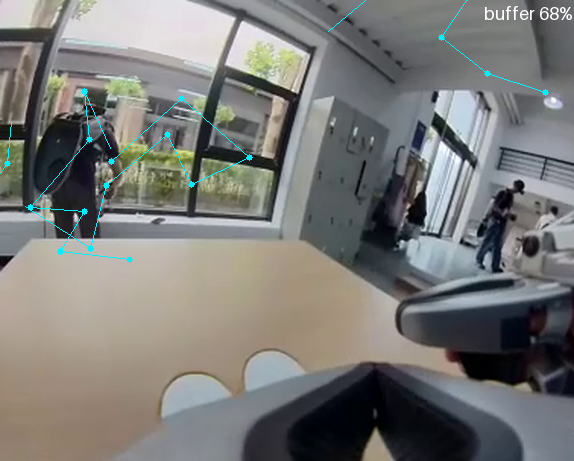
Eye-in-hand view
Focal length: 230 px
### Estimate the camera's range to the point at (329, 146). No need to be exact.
Approximately 2.1 metres.

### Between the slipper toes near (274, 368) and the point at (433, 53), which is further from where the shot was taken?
The point at (433, 53) is further away.

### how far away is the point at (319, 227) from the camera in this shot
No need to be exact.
It's about 2.4 metres away.

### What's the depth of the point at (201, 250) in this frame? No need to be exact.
It's 0.8 metres away.

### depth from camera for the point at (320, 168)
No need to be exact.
I'd say 2.2 metres.

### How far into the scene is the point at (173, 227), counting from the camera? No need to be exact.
Maybe 2.2 metres.

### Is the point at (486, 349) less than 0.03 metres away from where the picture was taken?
no

